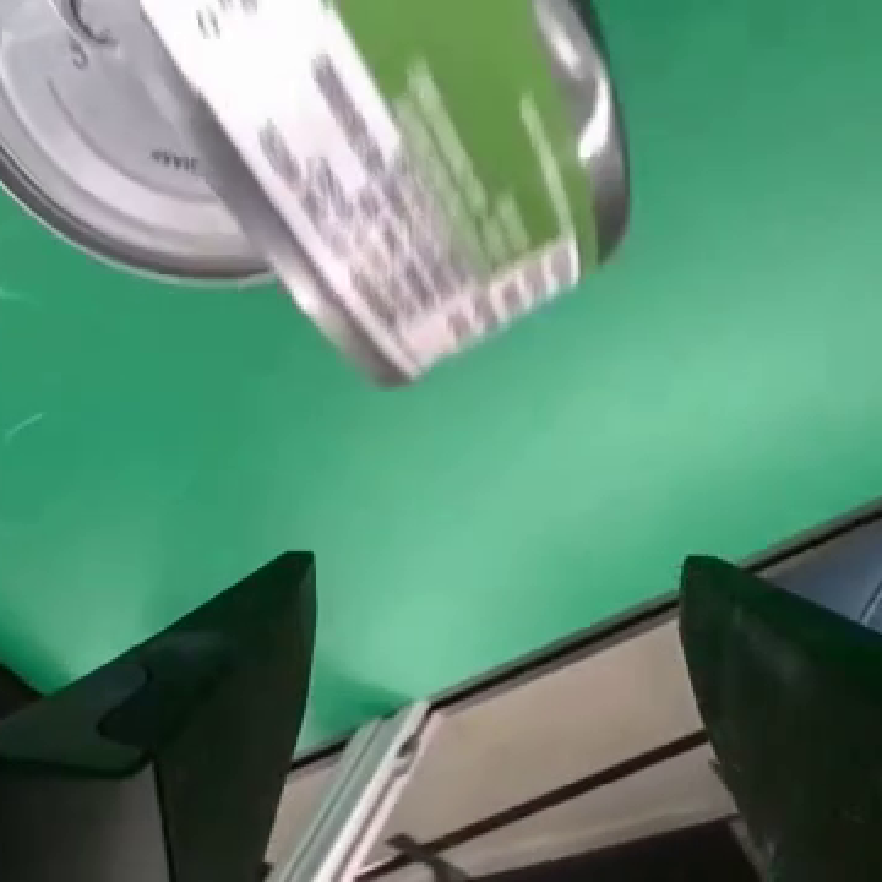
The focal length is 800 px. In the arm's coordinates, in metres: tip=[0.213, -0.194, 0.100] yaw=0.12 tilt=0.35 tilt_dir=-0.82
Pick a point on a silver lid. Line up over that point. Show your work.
Silver lid: pixel (37, 72)
Spot straight below the gripper: (348, 266)
Gap right in the picture ≈ -0.055 m
Gap up in the picture ≈ 0.054 m
Picture right, in the arm's axes = (cos(yaw), sin(yaw)) = (cos(0.12), sin(0.12)) = (0.993, 0.120)
Picture up, in the arm's axes = (-sin(yaw), cos(yaw)) = (-0.120, 0.993)
Move = gap right × picture right + gap up × picture up = -0.055 × (0.993, 0.120) + 0.054 × (-0.120, 0.993) = (-0.061, 0.047) m
Goal = tip + move = (0.213, -0.194) + (-0.061, 0.047) = (0.152, -0.147) m
Distance to move = √((-0.061)² + 0.047²) = 0.077 m
Lined up to begin with (within 0.02 m)? 0.077 ≥ 0.02, so no
